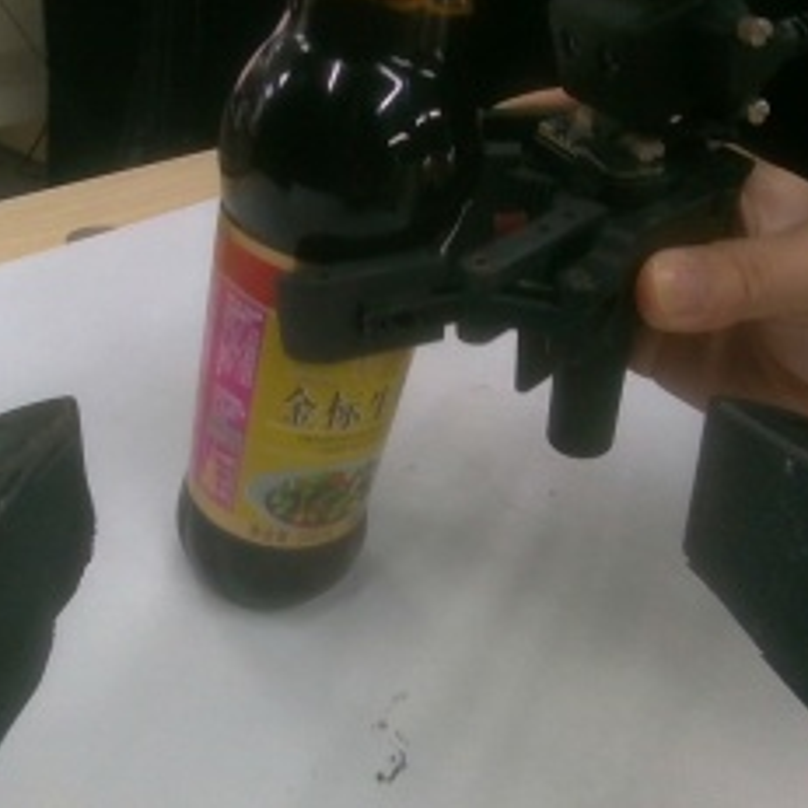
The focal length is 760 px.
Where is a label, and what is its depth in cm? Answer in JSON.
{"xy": [292, 414], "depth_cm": 20.3}
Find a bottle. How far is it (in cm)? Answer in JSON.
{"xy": [348, 141], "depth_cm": 16.3}
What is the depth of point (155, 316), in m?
0.392
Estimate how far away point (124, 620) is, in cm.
24.4
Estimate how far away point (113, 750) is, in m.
0.210
